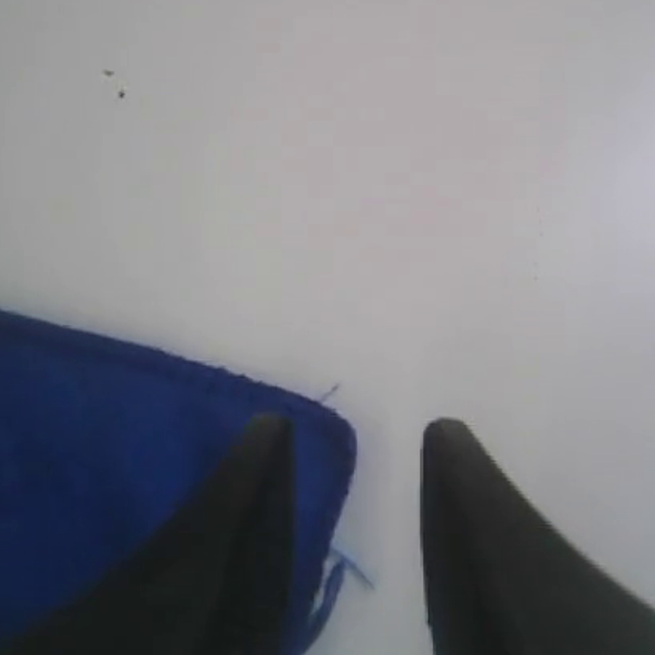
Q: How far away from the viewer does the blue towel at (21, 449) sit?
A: 16.9 centimetres
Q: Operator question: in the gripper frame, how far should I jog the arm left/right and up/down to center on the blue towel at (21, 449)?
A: 7.0 centimetres left, 2.4 centimetres down
